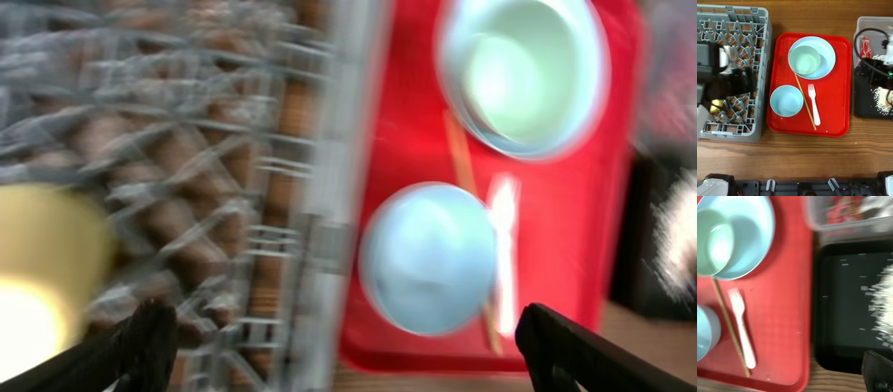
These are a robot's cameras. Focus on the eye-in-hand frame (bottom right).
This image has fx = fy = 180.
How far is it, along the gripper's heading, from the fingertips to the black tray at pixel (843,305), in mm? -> 181mm.
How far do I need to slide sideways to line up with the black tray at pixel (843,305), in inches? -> Right: 4.2in.
